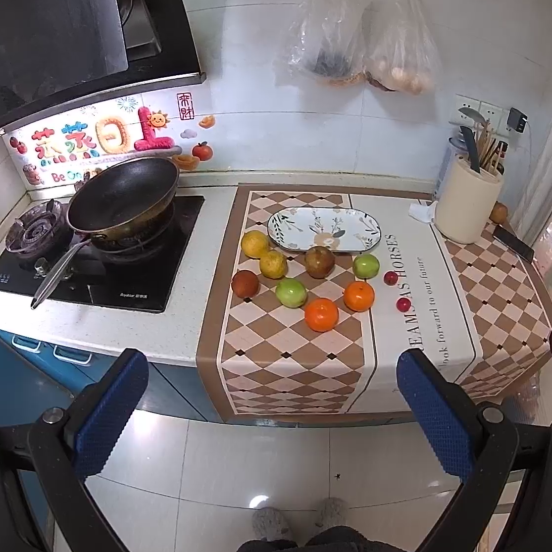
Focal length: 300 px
Trimming a strip off just one side edge, which side, left or right, would you crop to cut out the brown pear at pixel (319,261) but keep the phone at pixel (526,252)?
(A) left
(B) right
Answer:
A
To find the phone in the image after spotting the brown pear, should I look right or left?
(A) left
(B) right
Answer:
B
Is this statement false or true: the brown pear is larger than the cream utensil holder at pixel (468,198) in real life?
(A) false
(B) true
Answer:
A
